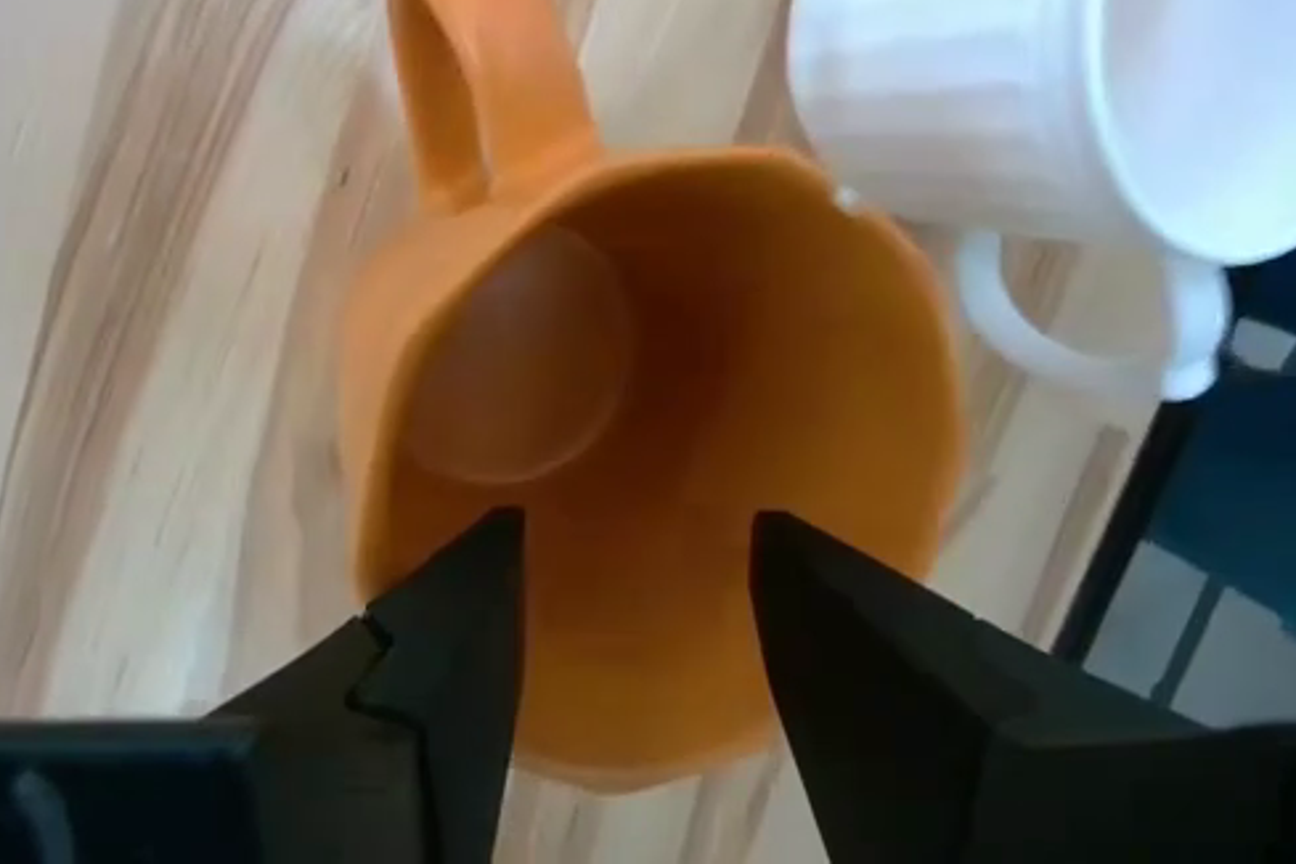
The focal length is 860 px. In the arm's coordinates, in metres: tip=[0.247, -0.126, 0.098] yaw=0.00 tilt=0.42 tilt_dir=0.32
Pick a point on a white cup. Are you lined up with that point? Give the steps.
White cup: at (1082, 72)
Going straight down, the gripper lands at: (455, 404)
Offset right in the picture ≈ 0.074 m
Offset up in the picture ≈ 0.062 m
Picture right, in the arm's axes = (cos(yaw), sin(yaw)) = (cos(0.00), sin(0.00)) = (1.000, 0.000)
Picture up, in the arm's axes = (-sin(yaw), cos(yaw)) = (0.000, 1.000)
Move = offset right · picture right + offset up · picture up = 0.074 · (1.000, 0.000) + 0.062 · (0.000, 1.000) = (0.074, 0.062) m
New position = tip + move = (0.247, -0.126) + (0.074, 0.062) = (0.321, -0.064) m
Distance to move = √(0.074² + 0.062²) = 0.097 m
Lined up (within 0.02 m)? 0.097 ≥ 0.02, so no
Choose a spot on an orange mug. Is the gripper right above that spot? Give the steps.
Orange mug: at (648, 361)
Going straight down, the gripper lands at: (455, 404)
Offset right in the picture ≈ 0.039 m
Offset up in the picture ≈ 0.009 m
Picture right, in the arm's axes = (cos(yaw), sin(yaw)) = (cos(0.00), sin(0.00)) = (1.000, 0.000)
Picture up, in the arm's axes = (-sin(yaw), cos(yaw)) = (0.000, 1.000)
Move = offset right · picture right + offset up · picture up = 0.039 · (1.000, 0.000) + 0.009 · (0.000, 1.000) = (0.039, 0.009) m
New position = tip + move = (0.247, -0.126) + (0.039, 0.009) = (0.286, -0.117) m
Distance to move = √(0.039² + 0.009²) = 0.040 m
Lined up (within 0.02 m)? 0.040 ≥ 0.02, so no
